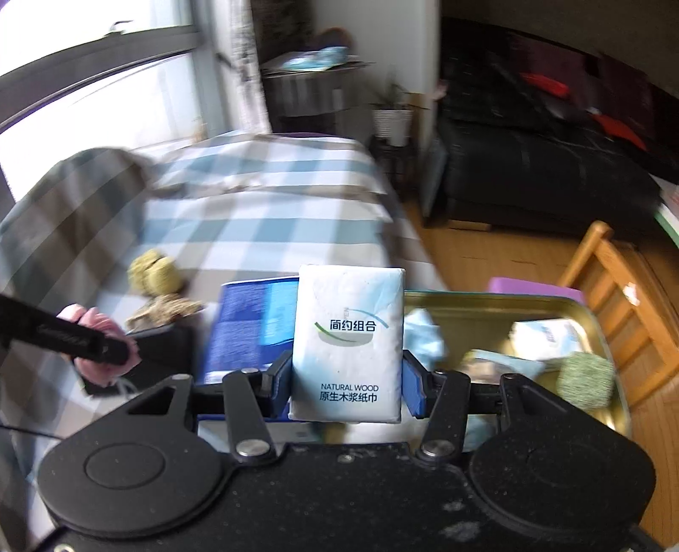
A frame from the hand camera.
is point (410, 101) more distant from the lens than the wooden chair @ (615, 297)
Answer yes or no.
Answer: yes
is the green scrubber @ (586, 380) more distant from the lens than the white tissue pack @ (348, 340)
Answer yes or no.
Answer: yes
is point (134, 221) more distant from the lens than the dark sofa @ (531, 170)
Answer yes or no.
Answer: no
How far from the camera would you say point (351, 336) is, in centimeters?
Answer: 12.2
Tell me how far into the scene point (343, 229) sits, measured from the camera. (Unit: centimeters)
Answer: 46.2
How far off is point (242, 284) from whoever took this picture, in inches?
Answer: 12.2
